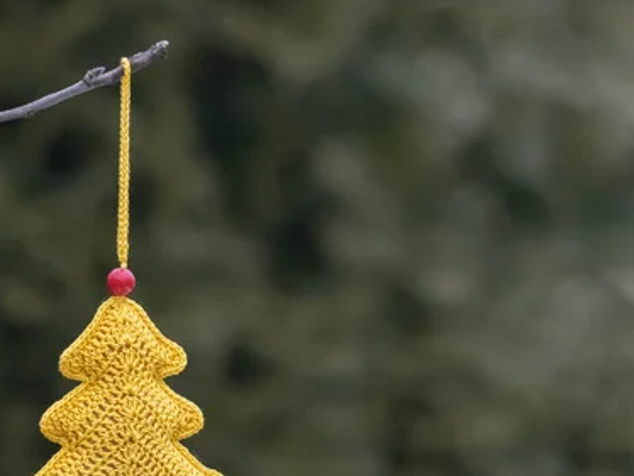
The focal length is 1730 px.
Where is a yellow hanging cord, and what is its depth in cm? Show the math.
Pixel: (124, 166)
Endpoints: (122, 266), (124, 58)
Apparent size = sqrt((124 - 122)**2 + (266 - 58)**2) = 208 px
Real size ~ 7.1 cm
Distance = focal length * real size / apparent size = 1730 * 7.1 / 208 = 59.1 cm
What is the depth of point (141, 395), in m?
0.600
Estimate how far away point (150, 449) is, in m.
0.600
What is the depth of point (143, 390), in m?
0.600
